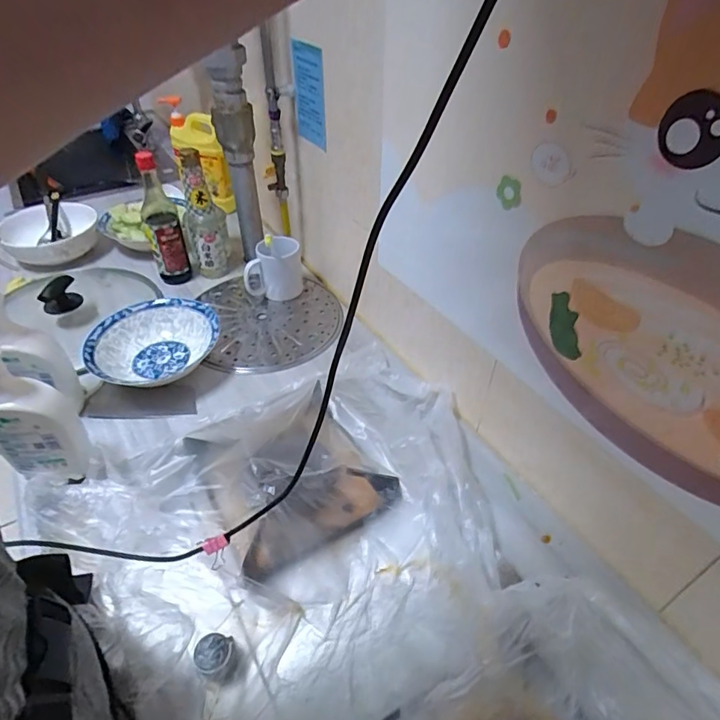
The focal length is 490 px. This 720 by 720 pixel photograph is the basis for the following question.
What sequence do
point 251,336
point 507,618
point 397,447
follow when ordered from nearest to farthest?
point 507,618, point 397,447, point 251,336

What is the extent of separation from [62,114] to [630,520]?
0.66 metres

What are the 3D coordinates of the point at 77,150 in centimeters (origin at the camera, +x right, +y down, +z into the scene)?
(-100.2, -74.3, 174.2)

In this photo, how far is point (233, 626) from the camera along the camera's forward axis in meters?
0.51

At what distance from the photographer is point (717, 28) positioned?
306 millimetres

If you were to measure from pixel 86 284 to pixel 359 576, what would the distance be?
806mm

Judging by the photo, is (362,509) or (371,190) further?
(371,190)

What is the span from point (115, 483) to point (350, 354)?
39.5cm

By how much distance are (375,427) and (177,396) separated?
1.074 feet

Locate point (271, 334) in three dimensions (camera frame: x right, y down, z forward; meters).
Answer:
(-0.161, -0.047, 0.892)

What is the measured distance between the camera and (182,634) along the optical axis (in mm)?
504

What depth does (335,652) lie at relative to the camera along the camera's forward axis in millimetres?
512

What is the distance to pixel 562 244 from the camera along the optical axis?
495 millimetres

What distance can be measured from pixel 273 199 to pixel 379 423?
0.51 meters

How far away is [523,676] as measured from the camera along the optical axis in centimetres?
42.9

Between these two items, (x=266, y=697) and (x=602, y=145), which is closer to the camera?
(x=602, y=145)

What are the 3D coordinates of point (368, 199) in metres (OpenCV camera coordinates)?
(0.014, -0.270, 0.829)

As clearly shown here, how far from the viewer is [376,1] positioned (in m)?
0.63

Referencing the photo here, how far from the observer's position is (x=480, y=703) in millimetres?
434

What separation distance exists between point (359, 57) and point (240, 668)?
2.831 feet

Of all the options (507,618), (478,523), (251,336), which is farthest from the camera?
(251,336)

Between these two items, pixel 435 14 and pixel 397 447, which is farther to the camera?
pixel 397 447

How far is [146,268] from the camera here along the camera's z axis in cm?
102.4
